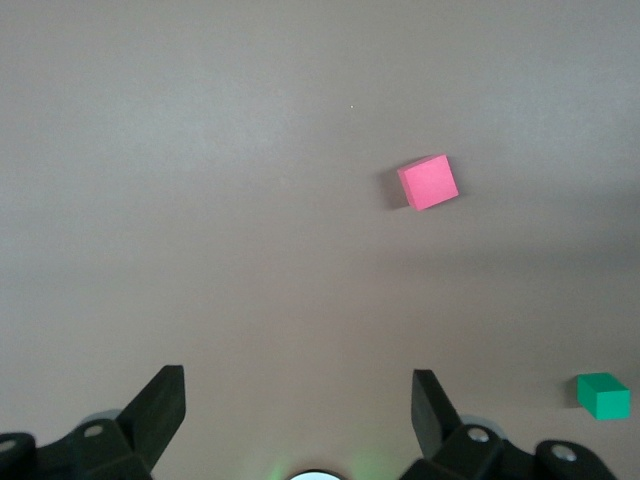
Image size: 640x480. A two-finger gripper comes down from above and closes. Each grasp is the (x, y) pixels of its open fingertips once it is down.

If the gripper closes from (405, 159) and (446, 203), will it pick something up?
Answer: Yes

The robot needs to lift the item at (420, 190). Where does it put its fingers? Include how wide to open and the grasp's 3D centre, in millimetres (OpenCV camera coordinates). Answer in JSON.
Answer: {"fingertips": [[399, 192], [453, 171]], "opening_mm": 81, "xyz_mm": [148, -90, 555]}

